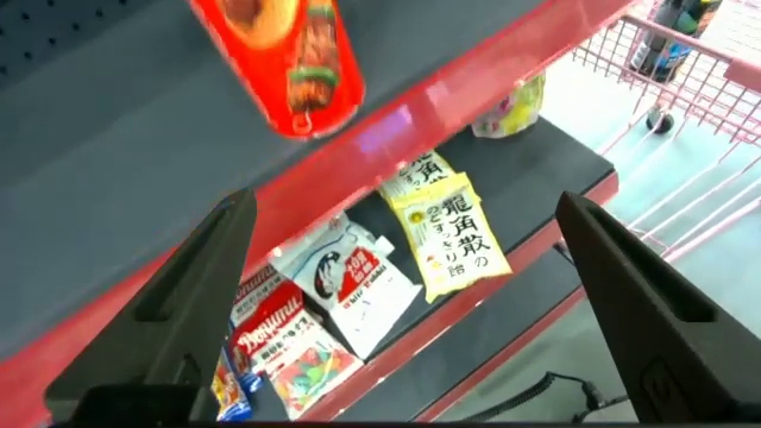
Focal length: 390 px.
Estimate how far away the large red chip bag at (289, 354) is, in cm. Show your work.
Actual size ≈ 15.9 cm
Edges: (255, 313), (324, 394)
Apparent size = √((324 − 255)² + (394 − 313)²) = 106 px
Depth = focal length × actual size / apparent size = 390 × 15.9 / 106 = 58.5 cm
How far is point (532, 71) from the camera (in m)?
0.263
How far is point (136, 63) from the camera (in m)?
0.337
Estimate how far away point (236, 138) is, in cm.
24.9
